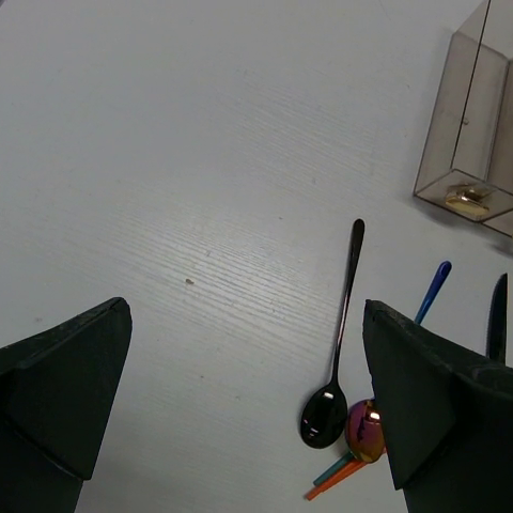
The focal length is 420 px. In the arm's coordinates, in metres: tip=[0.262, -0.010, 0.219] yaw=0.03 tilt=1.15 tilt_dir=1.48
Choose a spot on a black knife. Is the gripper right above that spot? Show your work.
Black knife: at (499, 299)
Going straight down, the gripper lands at: (188, 342)
Offset right in the image ≈ 0.308 m
Offset up in the image ≈ 0.047 m
Image right, in the arm's axes = (cos(yaw), sin(yaw)) = (cos(0.03), sin(0.03)) = (1.000, 0.030)
Image up, in the arm's axes = (-sin(yaw), cos(yaw)) = (-0.030, 1.000)
Move = offset right * image right + offset up * image up = 0.308 * (1.000, 0.030) + 0.047 * (-0.030, 1.000) = (0.307, 0.056) m
Target = tip + move = (0.262, -0.010) + (0.307, 0.056) = (0.569, 0.046) m
Length of the move = sqrt(0.307^2 + 0.056^2) = 0.312 m
Lined up (within 0.02 m)? 0.312 >= 0.02, so no
